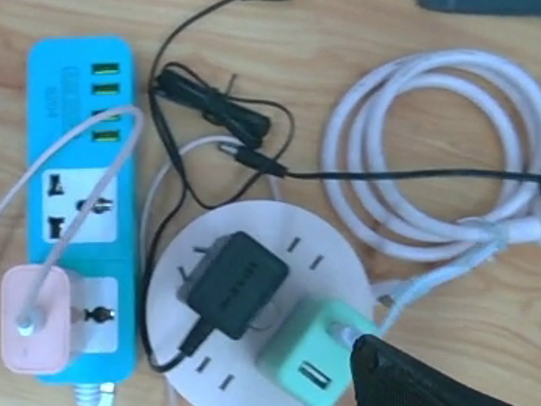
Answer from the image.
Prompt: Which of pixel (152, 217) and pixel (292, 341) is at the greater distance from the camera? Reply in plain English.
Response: Depth comparison of pixel (152, 217) and pixel (292, 341): the farther is pixel (152, 217).

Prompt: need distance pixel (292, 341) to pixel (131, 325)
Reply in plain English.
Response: A string stretched from pixel (292, 341) to pixel (131, 325) would measure 77 mm.

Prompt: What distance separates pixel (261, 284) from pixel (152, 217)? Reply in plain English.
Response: The direct distance between pixel (261, 284) and pixel (152, 217) works out to 99 mm.

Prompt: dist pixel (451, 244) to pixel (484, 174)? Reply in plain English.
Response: From pixel (451, 244) to pixel (484, 174) it is 35 mm.

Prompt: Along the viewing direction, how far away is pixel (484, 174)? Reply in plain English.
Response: Pixel (484, 174) lies at roughly 330 mm from the camera.

